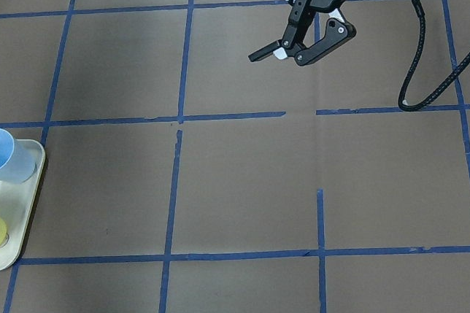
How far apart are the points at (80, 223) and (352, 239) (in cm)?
43.9
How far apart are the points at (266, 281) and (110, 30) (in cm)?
56.7
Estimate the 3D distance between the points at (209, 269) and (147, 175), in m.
0.195
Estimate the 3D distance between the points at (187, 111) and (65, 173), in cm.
22.8
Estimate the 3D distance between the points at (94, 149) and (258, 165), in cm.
28.7
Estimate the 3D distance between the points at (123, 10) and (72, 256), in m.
0.469
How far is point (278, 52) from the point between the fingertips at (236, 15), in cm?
6.2
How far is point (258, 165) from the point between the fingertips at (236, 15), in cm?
38.6
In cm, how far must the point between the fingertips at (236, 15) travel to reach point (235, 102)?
40.1
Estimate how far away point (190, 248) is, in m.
0.797
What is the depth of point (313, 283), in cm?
76.7
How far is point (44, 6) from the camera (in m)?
1.014
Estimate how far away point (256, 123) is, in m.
0.880
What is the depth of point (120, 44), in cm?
96.5
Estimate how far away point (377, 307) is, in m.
0.748
